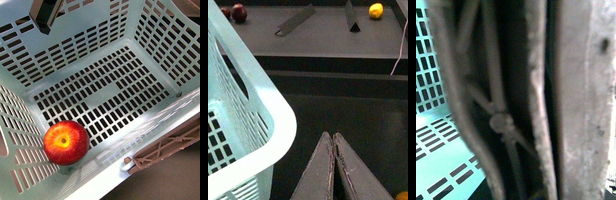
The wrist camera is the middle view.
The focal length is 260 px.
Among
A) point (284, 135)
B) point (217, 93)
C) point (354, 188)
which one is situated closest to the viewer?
point (354, 188)

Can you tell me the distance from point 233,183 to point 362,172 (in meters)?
0.13

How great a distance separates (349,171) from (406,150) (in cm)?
60.3

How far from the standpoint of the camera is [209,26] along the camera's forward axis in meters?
0.33

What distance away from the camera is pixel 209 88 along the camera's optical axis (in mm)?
446

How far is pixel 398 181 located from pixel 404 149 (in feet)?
0.32

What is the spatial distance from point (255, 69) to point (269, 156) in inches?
3.68

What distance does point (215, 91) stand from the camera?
1.483 ft

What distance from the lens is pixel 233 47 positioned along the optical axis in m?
0.27

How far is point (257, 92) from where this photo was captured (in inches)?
9.15

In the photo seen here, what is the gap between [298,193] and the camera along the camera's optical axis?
0.07 m

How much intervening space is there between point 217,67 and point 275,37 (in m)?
0.80

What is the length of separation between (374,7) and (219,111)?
3.569ft

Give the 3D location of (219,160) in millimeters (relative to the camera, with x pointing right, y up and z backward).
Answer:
(-134, -91, -404)

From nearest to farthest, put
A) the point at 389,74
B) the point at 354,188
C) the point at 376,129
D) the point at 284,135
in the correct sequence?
the point at 354,188 < the point at 284,135 < the point at 376,129 < the point at 389,74

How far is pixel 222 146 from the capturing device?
0.42 meters

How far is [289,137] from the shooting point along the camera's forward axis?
204 mm

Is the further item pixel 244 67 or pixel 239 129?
pixel 239 129

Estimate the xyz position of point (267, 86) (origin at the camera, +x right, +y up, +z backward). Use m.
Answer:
(-0.036, 0.012, -0.237)

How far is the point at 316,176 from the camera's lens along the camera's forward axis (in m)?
0.07

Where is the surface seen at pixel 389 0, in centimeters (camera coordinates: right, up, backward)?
(45.3, 55.6, -142.0)

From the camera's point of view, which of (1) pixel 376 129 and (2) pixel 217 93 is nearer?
(2) pixel 217 93

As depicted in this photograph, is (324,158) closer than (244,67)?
Yes
